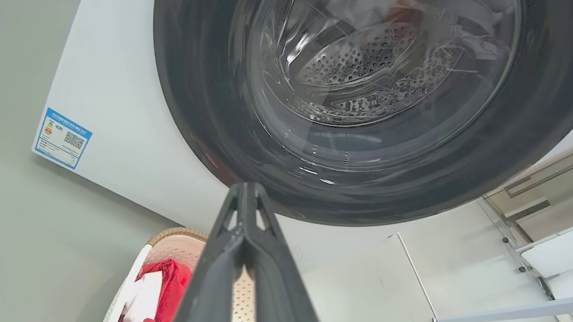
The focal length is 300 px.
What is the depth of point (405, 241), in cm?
135.9
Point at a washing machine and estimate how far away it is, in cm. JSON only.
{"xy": [365, 78], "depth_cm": 39.0}
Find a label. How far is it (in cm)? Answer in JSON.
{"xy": [63, 137], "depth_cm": 45.4}
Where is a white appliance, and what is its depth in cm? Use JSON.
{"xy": [112, 137], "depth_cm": 44.2}
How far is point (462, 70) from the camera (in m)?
0.350
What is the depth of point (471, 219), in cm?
248.1
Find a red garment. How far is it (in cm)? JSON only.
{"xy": [178, 274], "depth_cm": 47.5}
